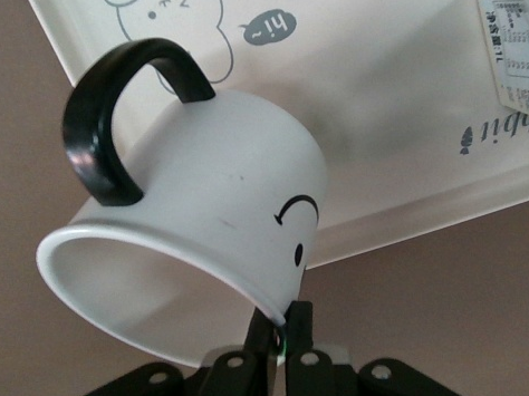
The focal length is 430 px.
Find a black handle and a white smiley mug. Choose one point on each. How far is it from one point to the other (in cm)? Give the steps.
Black handle: at (90, 150), depth ≈ 11.5 cm
White smiley mug: at (192, 235), depth ≈ 12.2 cm
Offset across the image ≈ 3.5 cm
Depth offset = 12.2 − 11.5 = 0.7 cm
Total distance = √(offset across the image² + depth offset²) = √(3.5² + 0.7²) = 3.6 cm
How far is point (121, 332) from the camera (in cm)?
16.7
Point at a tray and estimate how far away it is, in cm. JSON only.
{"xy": [326, 2], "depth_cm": 22.3}
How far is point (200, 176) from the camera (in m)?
0.137
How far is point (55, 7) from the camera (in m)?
0.211
